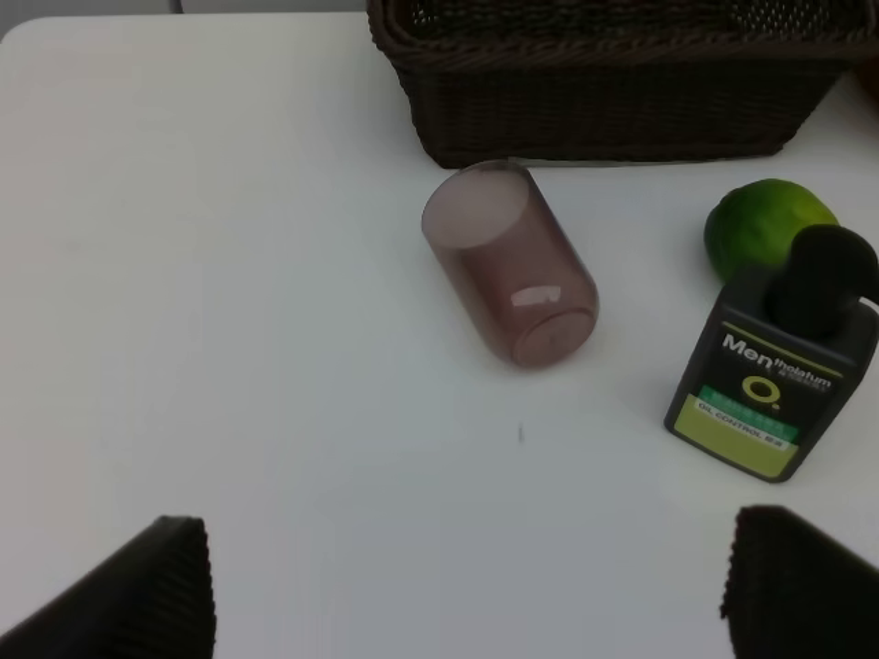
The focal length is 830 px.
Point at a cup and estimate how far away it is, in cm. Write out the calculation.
Position in the image: (512, 283)
Edge pixels: (458, 173), (568, 357)
Span in the image = sqrt((568 - 458)^2 + (357 - 173)^2) = 214 px
Physical span ≈ 11.3 cm
Distance from the camera = focal length * physical span / span in the image = 830 * 11.3 / 214 = 43.8 cm
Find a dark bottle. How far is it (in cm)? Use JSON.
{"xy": [775, 378], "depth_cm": 34.4}
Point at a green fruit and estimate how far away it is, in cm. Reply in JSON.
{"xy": [761, 218], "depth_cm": 44.2}
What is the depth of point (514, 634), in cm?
36.3
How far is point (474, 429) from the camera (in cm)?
42.2
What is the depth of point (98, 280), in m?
0.47
